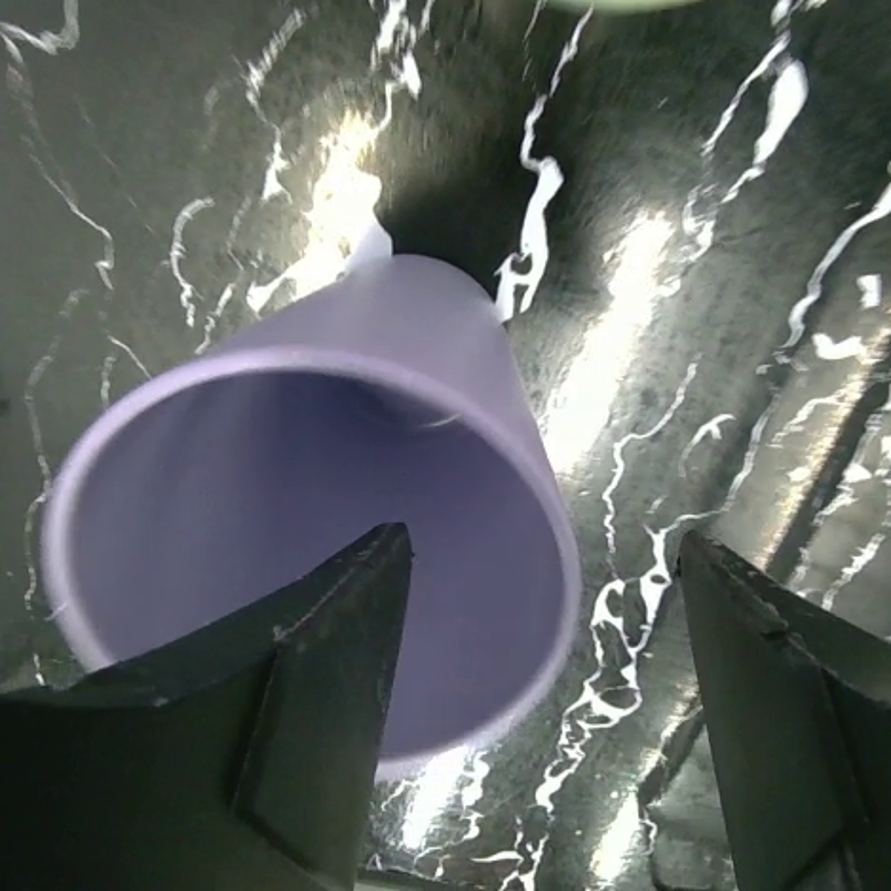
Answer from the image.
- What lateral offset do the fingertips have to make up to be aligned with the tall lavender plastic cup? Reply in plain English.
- For the tall lavender plastic cup: 6.1cm to the left.
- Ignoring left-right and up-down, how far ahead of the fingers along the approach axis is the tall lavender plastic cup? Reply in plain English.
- That'd be 8.4cm.
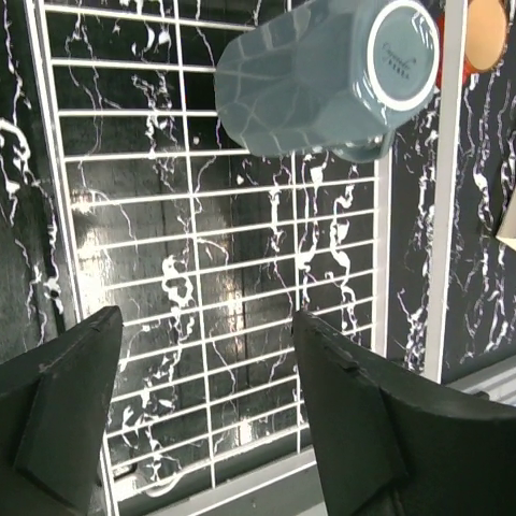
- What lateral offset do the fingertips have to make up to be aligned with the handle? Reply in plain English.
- For the handle: 9.8cm to the right.
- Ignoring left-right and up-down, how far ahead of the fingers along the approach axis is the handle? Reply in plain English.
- That'd be 15.5cm.
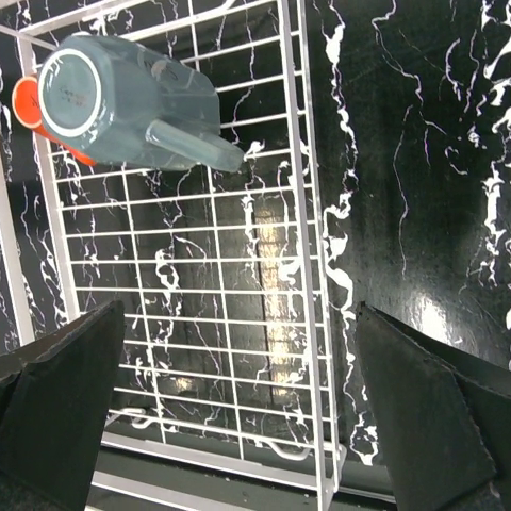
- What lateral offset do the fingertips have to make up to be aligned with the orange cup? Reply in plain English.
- For the orange cup: 16.5cm to the left.
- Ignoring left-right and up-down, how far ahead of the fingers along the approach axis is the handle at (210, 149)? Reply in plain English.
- That'd be 14.9cm.
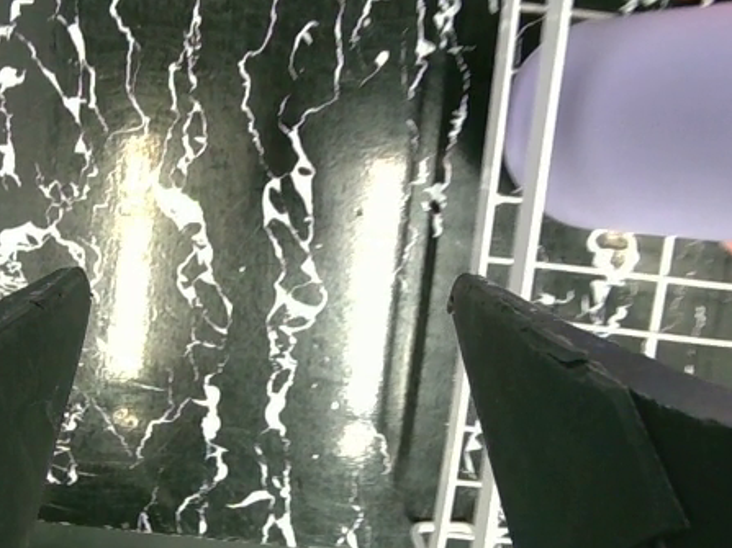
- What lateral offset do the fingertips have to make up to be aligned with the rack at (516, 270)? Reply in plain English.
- For the rack: 8.2cm to the right.
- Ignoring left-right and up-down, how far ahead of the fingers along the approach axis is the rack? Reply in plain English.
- That'd be 4.2cm.
